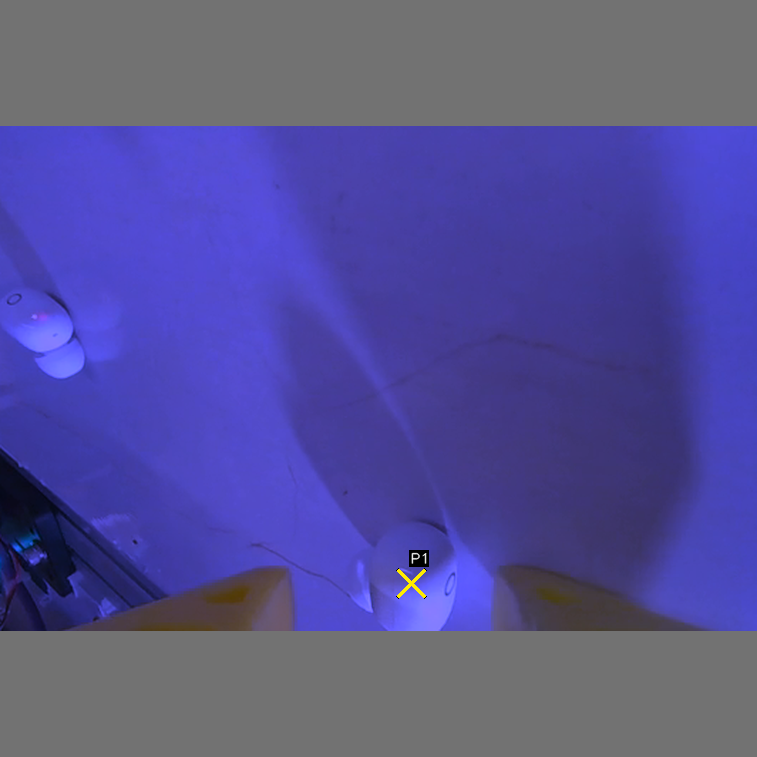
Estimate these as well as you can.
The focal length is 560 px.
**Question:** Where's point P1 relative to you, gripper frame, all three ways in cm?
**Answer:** right: 0.3cm, up: 0.3cm, back: 0.1cm

